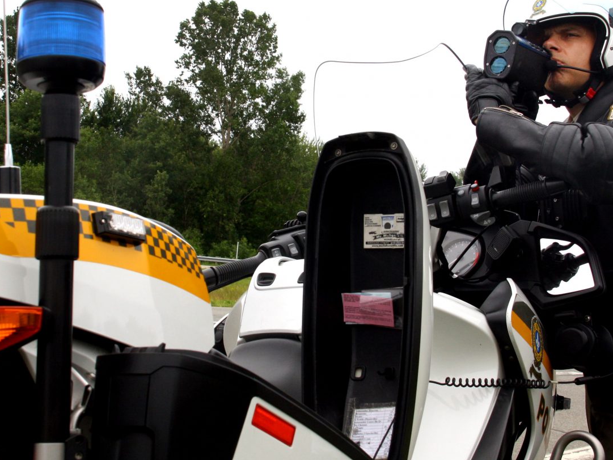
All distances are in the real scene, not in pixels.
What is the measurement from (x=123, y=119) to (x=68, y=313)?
4884 cm

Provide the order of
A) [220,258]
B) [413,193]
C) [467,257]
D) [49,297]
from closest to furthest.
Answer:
[49,297]
[413,193]
[467,257]
[220,258]

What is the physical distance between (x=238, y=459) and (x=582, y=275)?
4.86ft

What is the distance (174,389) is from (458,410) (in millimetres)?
1289

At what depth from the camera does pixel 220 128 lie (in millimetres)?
46699

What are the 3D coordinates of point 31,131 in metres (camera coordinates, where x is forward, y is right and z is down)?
(2.38, -0.88, -0.32)

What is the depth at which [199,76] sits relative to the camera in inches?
1839

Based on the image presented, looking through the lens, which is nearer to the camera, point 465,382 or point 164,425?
point 164,425

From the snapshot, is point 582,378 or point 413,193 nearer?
point 413,193

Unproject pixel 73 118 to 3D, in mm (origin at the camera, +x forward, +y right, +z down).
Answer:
(1265, -396, -189)

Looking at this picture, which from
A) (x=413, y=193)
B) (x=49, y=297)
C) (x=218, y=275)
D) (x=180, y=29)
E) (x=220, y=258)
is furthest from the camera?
(x=180, y=29)

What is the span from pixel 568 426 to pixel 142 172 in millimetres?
38262

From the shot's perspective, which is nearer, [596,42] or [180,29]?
[596,42]

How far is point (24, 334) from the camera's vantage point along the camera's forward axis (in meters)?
1.18

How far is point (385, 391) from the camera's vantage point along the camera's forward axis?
1.90 metres

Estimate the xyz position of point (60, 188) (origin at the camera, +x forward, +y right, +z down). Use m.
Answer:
(1.23, -0.41, -0.07)

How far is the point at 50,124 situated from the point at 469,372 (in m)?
1.54

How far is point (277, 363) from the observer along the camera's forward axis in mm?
2103

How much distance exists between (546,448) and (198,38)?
47.1 metres

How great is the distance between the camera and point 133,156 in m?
42.0

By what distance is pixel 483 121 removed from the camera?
2398mm

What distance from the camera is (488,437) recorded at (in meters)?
2.21

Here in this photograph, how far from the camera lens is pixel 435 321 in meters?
2.31
